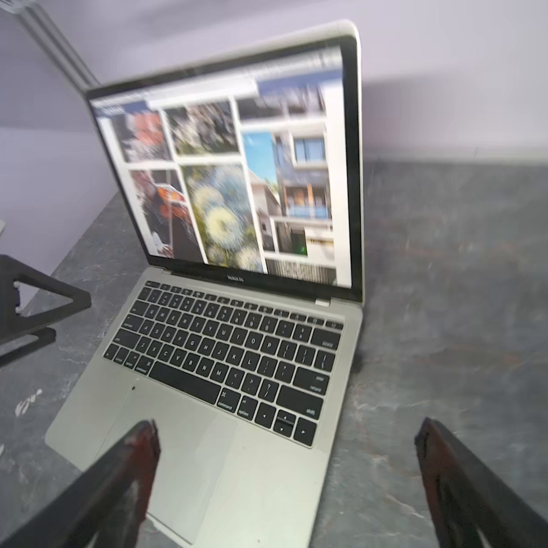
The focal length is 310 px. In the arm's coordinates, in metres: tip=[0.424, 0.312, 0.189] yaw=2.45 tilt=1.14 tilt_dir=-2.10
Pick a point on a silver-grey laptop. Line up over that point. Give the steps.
Silver-grey laptop: at (232, 139)
Spot straight below the gripper: (365, 486)
Offset right in the picture: about -0.056 m
Offset up in the picture: about 0.217 m
Picture right, in the arm's axes = (cos(yaw), sin(yaw)) = (cos(2.45), sin(2.45)) = (-0.770, 0.638)
Picture up, in the arm's axes = (-sin(yaw), cos(yaw)) = (-0.638, -0.770)
Move = offset right * picture right + offset up * picture up = -0.056 * (-0.770, 0.638) + 0.217 * (-0.638, -0.770) = (-0.095, -0.203) m
New position = tip + move = (0.424, 0.312) + (-0.095, -0.203) = (0.329, 0.109) m
Distance to move = sqrt((-0.095)^2 + (-0.203)^2) = 0.224 m
Lined up already (within 0.02 m)? 0.224 >= 0.02, so no
